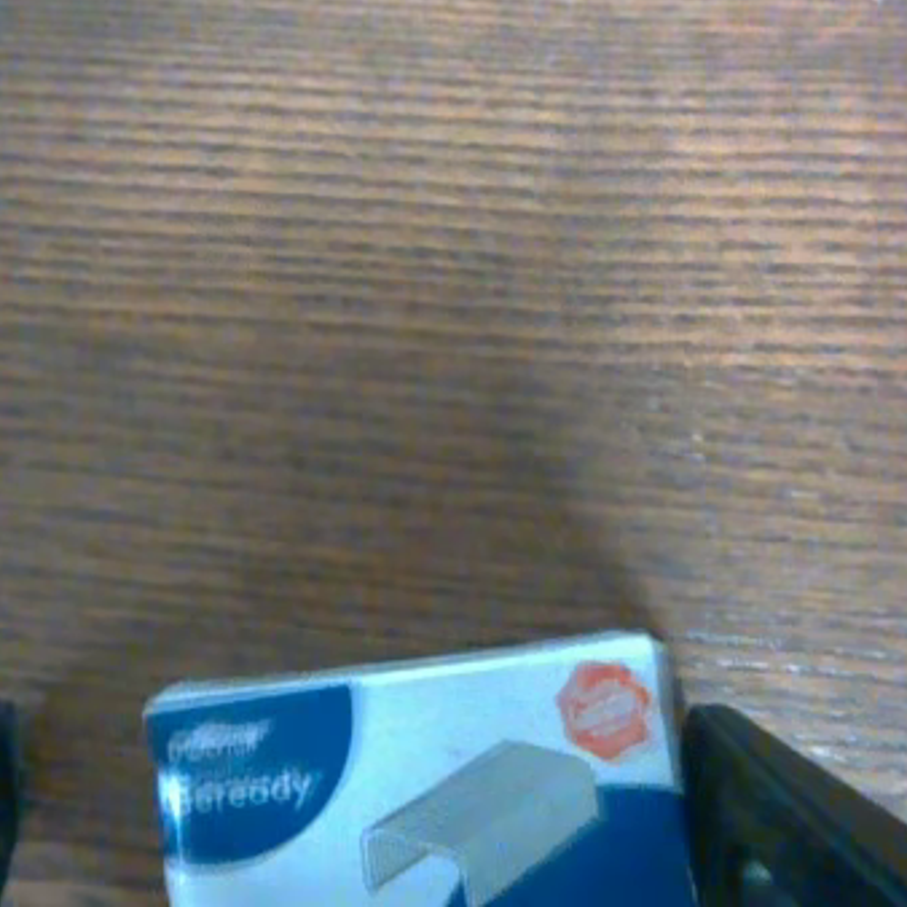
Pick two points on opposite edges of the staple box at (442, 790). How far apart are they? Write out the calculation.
Actual span ~ 4.9 cm
Edge pixels: (161, 820), (676, 766)
Span in pixels = sqrt((676 - 161)**2 + (820 - 766)**2) = 518 px
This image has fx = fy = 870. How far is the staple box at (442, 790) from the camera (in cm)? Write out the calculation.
Depth = focal length * actual span / span in pixels = 870 * 4.9 / 518 = 8.2 cm
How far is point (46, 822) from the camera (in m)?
0.098
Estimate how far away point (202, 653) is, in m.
0.101
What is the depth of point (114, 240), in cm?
10.7
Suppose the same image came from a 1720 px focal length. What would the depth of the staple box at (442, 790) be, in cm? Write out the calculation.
Depth = focal length * actual span / span in pixels = 1720 * 4.9 / 518 = 16.3 cm
